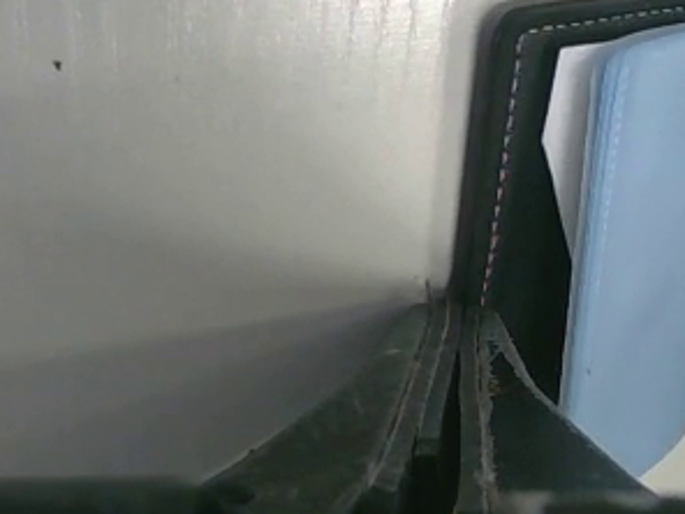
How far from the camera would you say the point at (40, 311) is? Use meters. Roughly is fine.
0.11 m

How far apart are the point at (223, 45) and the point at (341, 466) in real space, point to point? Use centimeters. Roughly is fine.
5 cm

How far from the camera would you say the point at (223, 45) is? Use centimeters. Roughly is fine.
11 cm

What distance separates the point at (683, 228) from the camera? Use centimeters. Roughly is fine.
16 cm

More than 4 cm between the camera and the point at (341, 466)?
yes

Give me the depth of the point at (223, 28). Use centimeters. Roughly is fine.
11 cm

